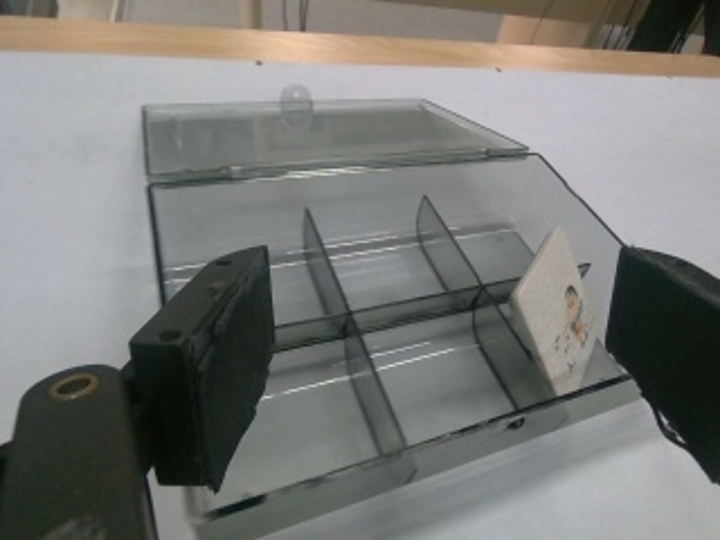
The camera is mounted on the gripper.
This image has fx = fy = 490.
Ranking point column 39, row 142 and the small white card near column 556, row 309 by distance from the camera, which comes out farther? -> point column 39, row 142
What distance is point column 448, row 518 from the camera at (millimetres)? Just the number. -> 160
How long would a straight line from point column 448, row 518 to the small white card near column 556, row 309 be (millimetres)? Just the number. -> 86
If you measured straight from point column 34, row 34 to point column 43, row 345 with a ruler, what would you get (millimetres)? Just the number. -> 295
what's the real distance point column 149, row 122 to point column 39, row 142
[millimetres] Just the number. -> 55
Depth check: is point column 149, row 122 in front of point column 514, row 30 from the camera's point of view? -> Yes.
